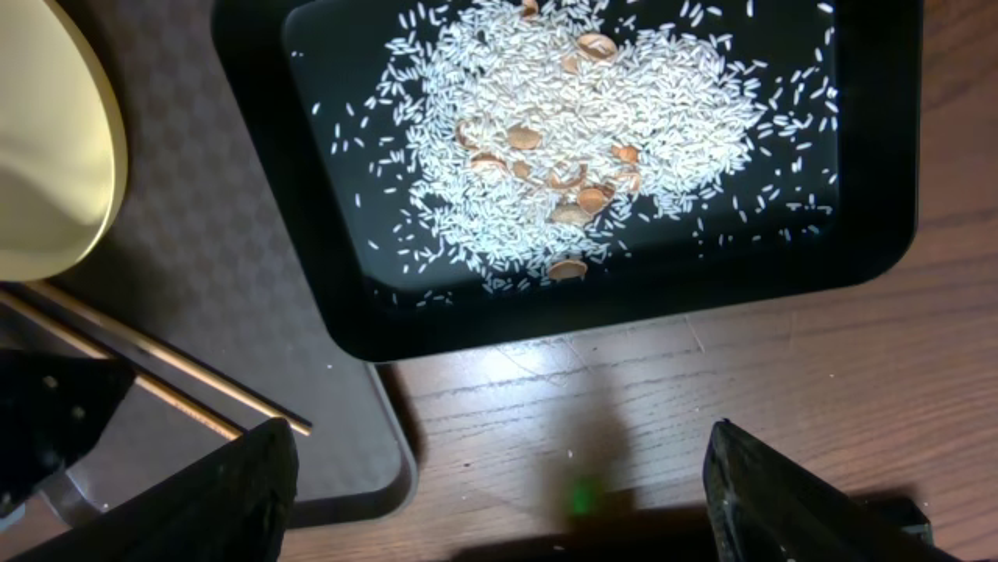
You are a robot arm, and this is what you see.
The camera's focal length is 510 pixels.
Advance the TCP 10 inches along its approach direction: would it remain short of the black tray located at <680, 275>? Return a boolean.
False
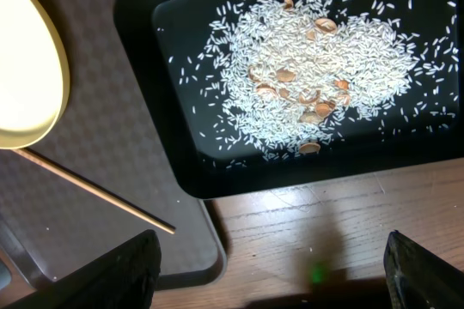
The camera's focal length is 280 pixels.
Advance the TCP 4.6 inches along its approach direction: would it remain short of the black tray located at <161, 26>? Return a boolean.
True
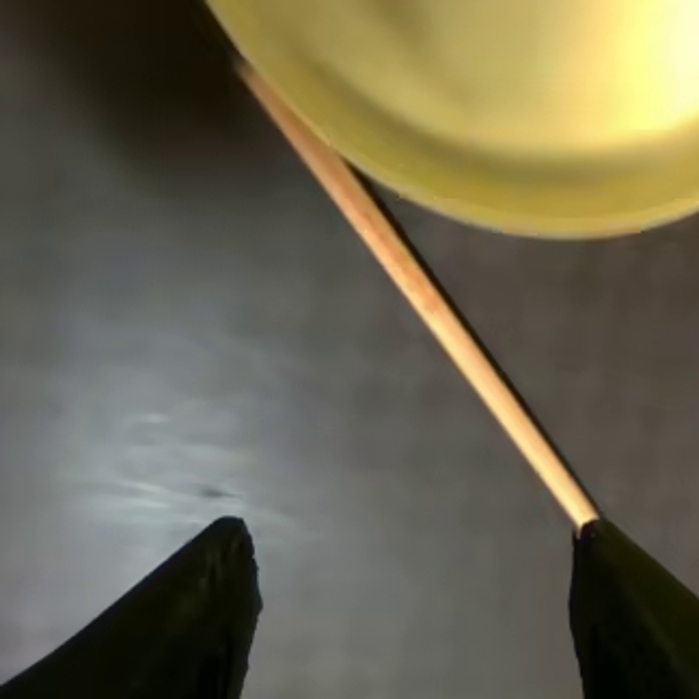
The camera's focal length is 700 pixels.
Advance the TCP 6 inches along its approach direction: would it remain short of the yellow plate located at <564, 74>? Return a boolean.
False
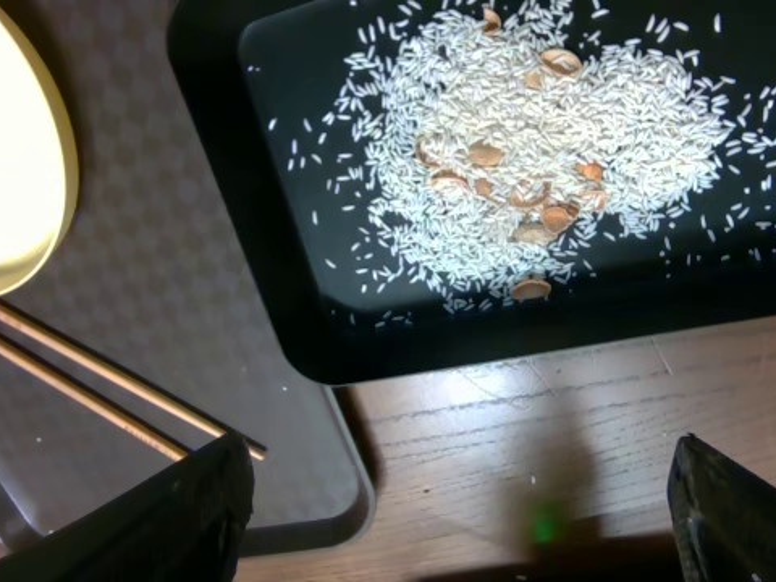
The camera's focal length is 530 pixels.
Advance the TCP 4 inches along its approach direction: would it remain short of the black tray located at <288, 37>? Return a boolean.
True
